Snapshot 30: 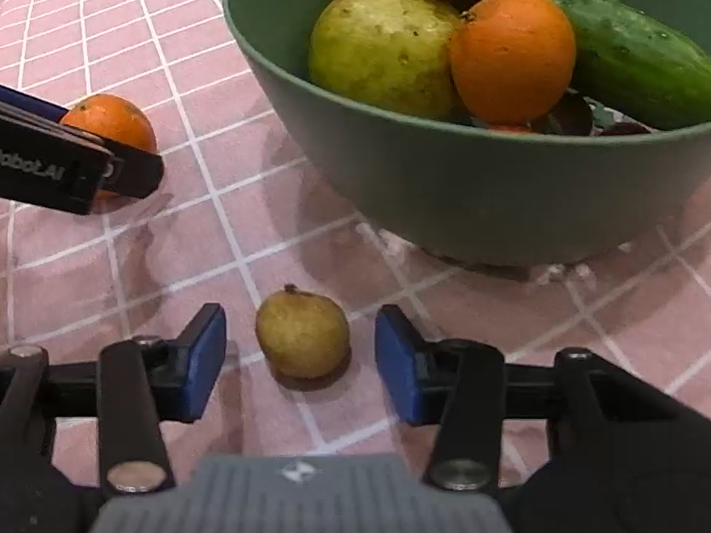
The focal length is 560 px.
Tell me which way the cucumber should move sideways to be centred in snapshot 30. Left
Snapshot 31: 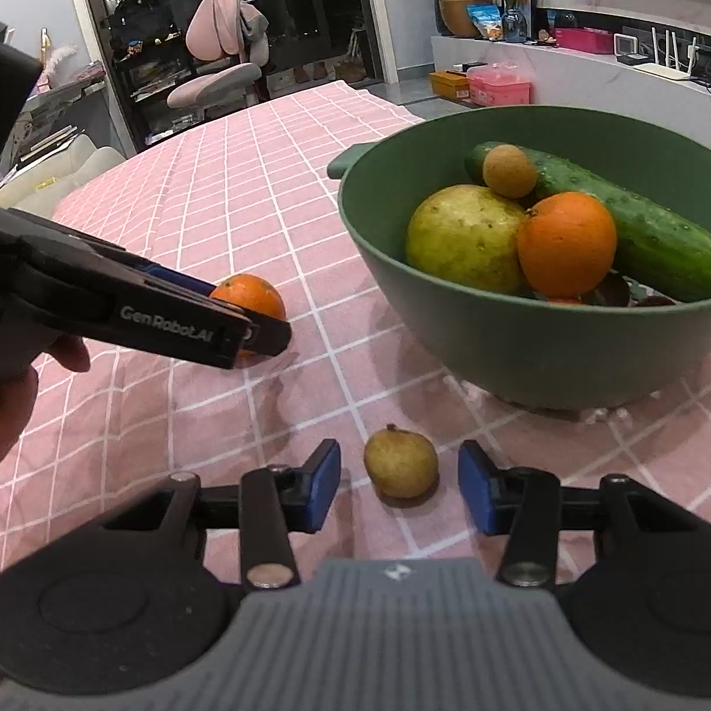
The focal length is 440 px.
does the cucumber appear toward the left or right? Right
